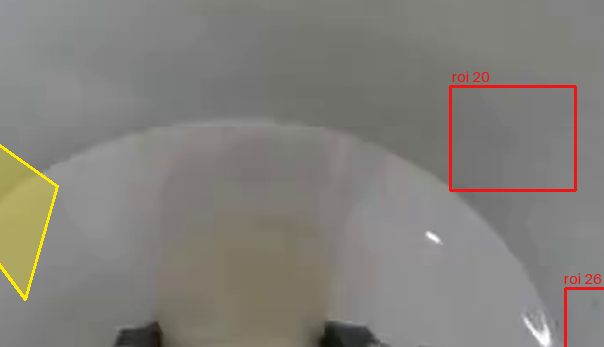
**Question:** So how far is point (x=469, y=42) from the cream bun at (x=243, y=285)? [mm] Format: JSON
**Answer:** {"result_mm": 136}

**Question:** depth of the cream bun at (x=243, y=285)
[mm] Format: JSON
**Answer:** {"result_mm": 208}

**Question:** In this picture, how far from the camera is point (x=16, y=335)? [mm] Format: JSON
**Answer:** {"result_mm": 187}

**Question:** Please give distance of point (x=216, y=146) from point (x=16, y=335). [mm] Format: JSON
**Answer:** {"result_mm": 100}

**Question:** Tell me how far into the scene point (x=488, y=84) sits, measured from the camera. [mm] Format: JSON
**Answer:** {"result_mm": 250}

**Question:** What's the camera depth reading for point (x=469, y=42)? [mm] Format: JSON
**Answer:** {"result_mm": 247}

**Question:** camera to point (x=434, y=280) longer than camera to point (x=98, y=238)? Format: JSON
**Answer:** {"result": true}

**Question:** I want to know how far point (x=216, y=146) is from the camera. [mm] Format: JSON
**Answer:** {"result_mm": 210}

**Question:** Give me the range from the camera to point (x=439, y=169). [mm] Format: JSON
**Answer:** {"result_mm": 239}

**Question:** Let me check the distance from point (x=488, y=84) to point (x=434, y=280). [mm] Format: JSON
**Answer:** {"result_mm": 84}

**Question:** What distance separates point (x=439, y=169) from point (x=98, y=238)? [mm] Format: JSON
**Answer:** {"result_mm": 138}

